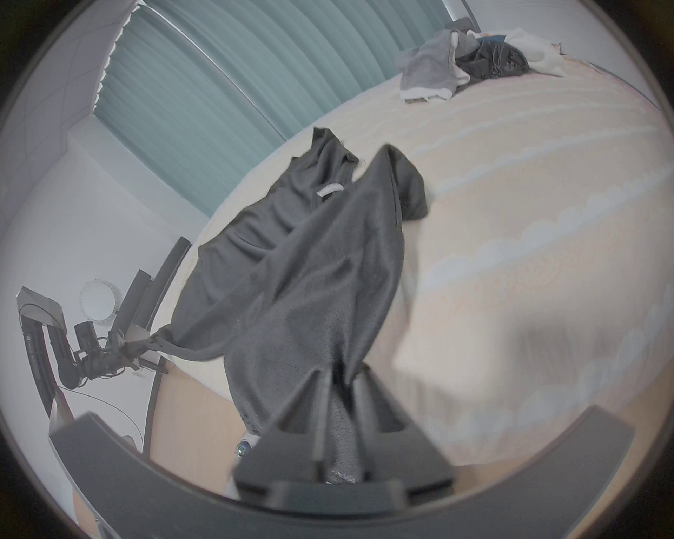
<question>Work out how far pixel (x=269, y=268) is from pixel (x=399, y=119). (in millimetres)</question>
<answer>321</answer>
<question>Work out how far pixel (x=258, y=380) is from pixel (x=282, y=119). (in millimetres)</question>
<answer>1842</answer>
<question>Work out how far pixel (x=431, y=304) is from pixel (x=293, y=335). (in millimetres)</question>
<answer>110</answer>
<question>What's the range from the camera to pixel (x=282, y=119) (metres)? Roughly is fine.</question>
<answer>1.27</answer>
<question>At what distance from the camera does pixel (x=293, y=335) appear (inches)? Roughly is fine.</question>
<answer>6</answer>
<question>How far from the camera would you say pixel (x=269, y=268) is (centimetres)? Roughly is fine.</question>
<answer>21</answer>
